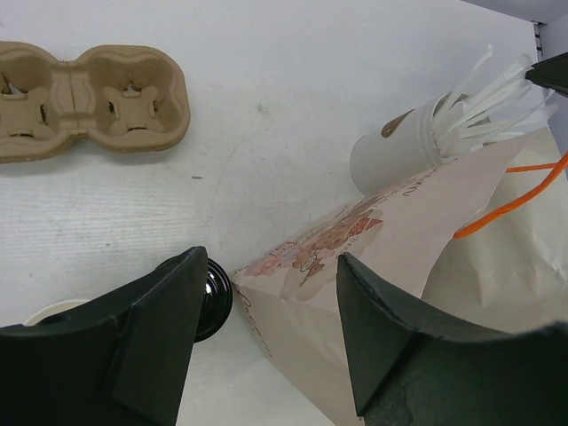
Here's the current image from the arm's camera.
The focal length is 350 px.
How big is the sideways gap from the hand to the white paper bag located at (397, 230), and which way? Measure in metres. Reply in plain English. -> Measured sideways from the fingers, the position of the white paper bag located at (397, 230) is 0.083 metres to the right.
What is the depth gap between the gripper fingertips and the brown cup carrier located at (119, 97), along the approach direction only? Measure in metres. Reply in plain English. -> Along the gripper's pointing direction, the brown cup carrier located at (119, 97) lies ahead of the fingertips by 0.257 metres.
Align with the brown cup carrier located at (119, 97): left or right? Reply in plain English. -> With respect to the fingers, the brown cup carrier located at (119, 97) is located on the left.
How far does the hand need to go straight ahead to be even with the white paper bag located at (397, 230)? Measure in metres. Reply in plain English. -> Only counting the approach direction, the white paper bag located at (397, 230) is forward of the fingertip plane by 0.065 metres.
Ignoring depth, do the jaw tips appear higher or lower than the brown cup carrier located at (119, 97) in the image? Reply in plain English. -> In the image, the jaw tips appear lower than the brown cup carrier located at (119, 97).
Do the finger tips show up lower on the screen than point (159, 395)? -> No.
